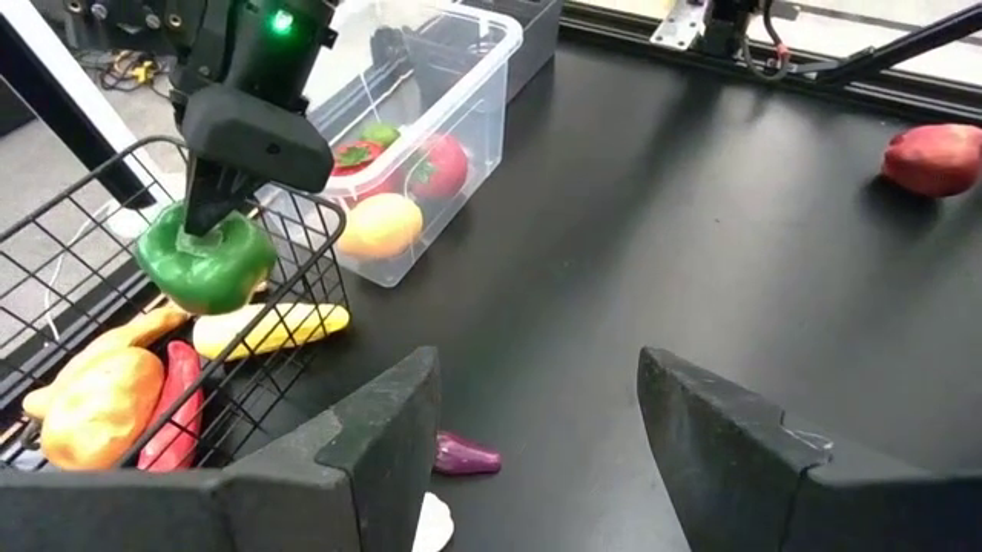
How far ahead of the fingertips is the tomato near (438, 177), measured along the gripper's pointing direction in centimetres?
Approximately 34.7cm
How far must the arm move sideways so the gripper is aligned with the tomato near (438, 177) in centimetres?
6.2cm to the left
